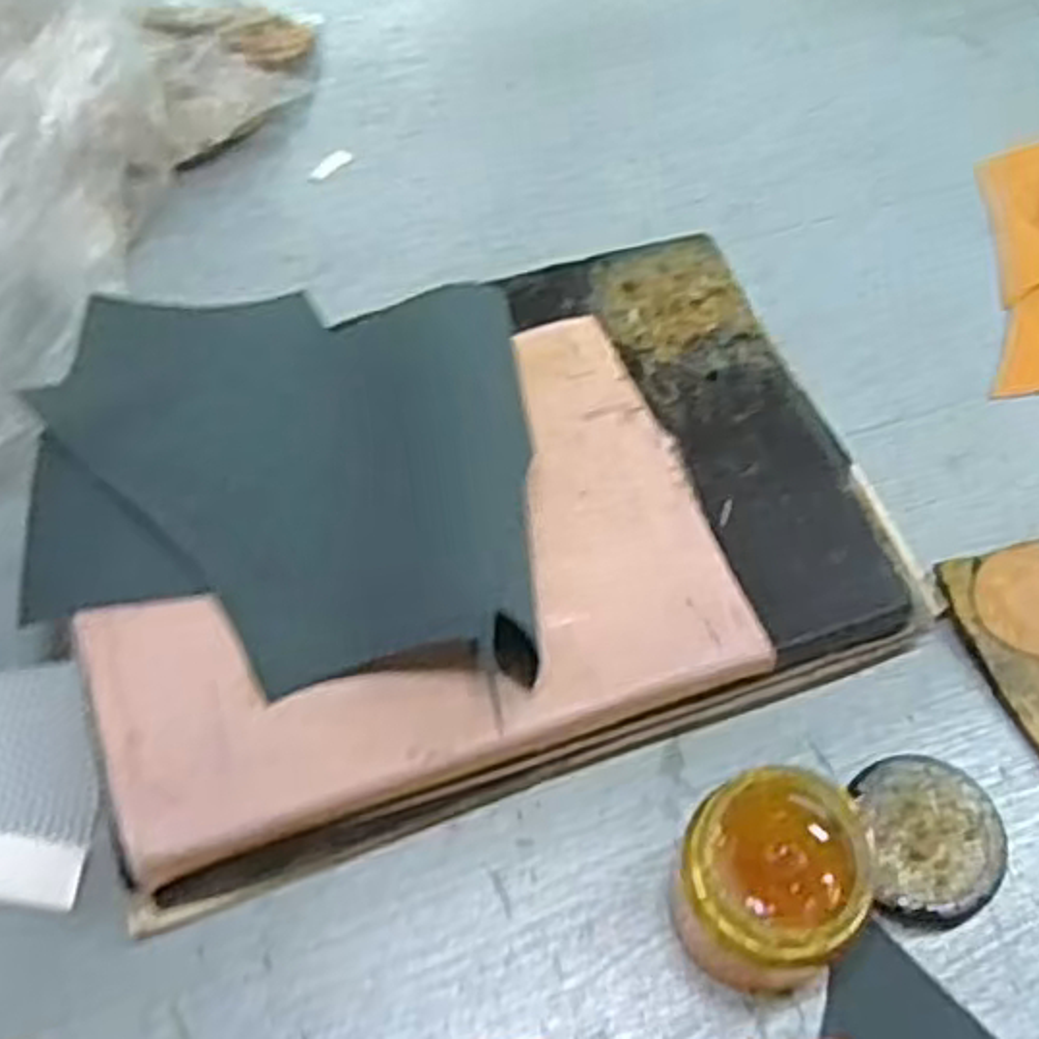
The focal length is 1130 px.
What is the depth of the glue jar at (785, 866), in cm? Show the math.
Edge pixels: (771, 765), (771, 994)
True size ≈ 7.4 cm
Apparent size = 994 − 765 = 229 px
Distance = focal length × true size ÷ apparent size = 1130 × 7.4 ÷ 229 = 36.5 cm
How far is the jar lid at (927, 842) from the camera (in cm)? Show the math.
Edge pixels: (927, 755), (927, 928)
True size ≈ 6.2 cm
Apparent size = 928 − 755 = 173 px
Distance = focal length × true size ÷ apparent size = 1130 × 6.2 ÷ 173 = 40.5 cm
